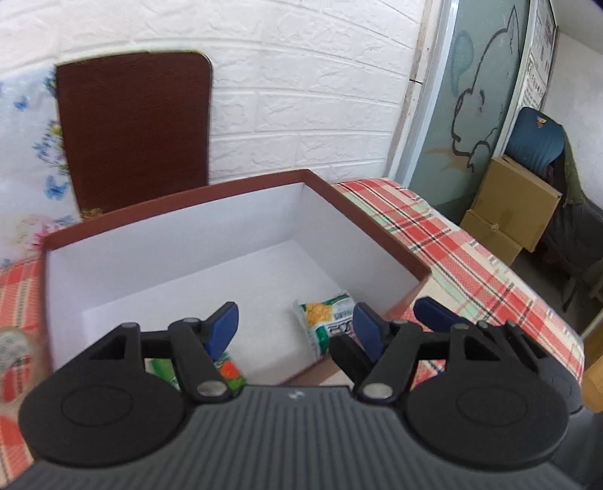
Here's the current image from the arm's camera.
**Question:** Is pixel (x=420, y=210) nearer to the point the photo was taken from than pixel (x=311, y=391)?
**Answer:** no

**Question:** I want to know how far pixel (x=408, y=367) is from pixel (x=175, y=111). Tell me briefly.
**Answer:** Roughly 37.8 cm in a straight line.

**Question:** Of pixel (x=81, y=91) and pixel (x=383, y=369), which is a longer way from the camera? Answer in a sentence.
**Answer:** I'd go with pixel (x=81, y=91).

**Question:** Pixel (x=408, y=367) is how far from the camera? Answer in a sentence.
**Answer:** I'd estimate 6.8 cm.

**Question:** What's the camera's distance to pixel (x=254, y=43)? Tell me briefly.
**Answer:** Somewhere near 33.8 cm.

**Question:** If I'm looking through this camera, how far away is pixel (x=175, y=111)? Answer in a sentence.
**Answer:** I'd say 32.0 cm.

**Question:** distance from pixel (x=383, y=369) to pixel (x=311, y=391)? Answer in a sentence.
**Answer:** That's roughly 2.1 cm.

